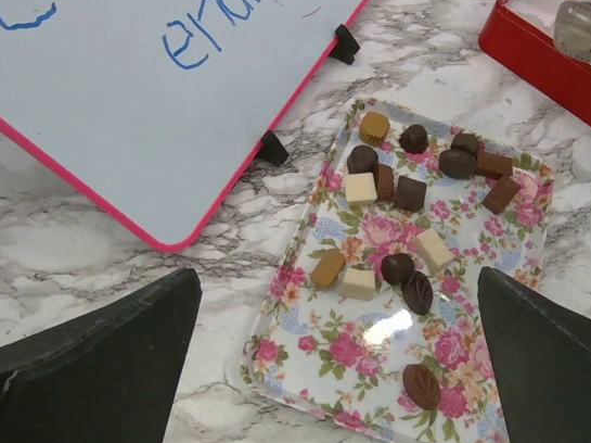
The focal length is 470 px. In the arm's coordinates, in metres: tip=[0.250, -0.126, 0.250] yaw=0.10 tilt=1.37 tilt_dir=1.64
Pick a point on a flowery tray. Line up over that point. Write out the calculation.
Flowery tray: at (331, 345)
Where the gripper would land: (302, 389)
Gap right in the picture: about 0.021 m
Gap up in the picture: about 0.033 m
Picture right, in the arm's axes = (cos(yaw), sin(yaw)) = (cos(0.10), sin(0.10)) = (0.995, 0.100)
Picture up, in the arm's axes = (-sin(yaw), cos(yaw)) = (-0.100, 0.995)
Move = gap right * picture right + gap up * picture up = 0.021 * (0.995, 0.100) + 0.033 * (-0.100, 0.995) = (0.018, 0.035) m
Goal = tip + move = (0.250, -0.126) + (0.018, 0.035) = (0.268, -0.091) m
Distance to move = sqrt(0.018^2 + 0.035^2) = 0.039 m
Lined up before moving (within 0.02 m)? 0.039 >= 0.02, so no
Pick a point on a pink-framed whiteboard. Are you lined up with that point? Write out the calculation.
Pink-framed whiteboard: at (133, 58)
Where the gripper would land: (302, 389)
Gap right in the picture: about -0.133 m
Gap up in the picture: about 0.201 m
Picture right, in the arm's axes = (cos(yaw), sin(yaw)) = (cos(0.10), sin(0.10)) = (0.995, 0.100)
Picture up, in the arm's axes = (-sin(yaw), cos(yaw)) = (-0.100, 0.995)
Move = gap right * picture right + gap up * picture up = -0.133 * (0.995, 0.100) + 0.201 * (-0.100, 0.995) = (-0.152, 0.187) m
Goal = tip + move = (0.250, -0.126) + (-0.152, 0.187) = (0.098, 0.061) m
Distance to move = sqrt((-0.152)^2 + 0.187^2) = 0.241 m
Lined up (within 0.02 m)? 0.241 >= 0.02, so no
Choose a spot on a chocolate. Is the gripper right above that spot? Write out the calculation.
Chocolate: at (455, 161)
Where the gripper would land: (302, 389)
Gap right in the picture: about 0.133 m
Gap up in the picture: about 0.202 m
Picture right, in the arm's axes = (cos(yaw), sin(yaw)) = (cos(0.10), sin(0.10)) = (0.995, 0.100)
Picture up, in the arm's axes = (-sin(yaw), cos(yaw)) = (-0.100, 0.995)
Move = gap right * picture right + gap up * picture up = 0.133 * (0.995, 0.100) + 0.202 * (-0.100, 0.995) = (0.112, 0.214) m
Goal = tip + move = (0.250, -0.126) + (0.112, 0.214) = (0.362, 0.088) m
Distance to move = sqrt(0.112^2 + 0.214^2) = 0.242 m
Lined up (within 0.02 m)? 0.242 >= 0.02, so no
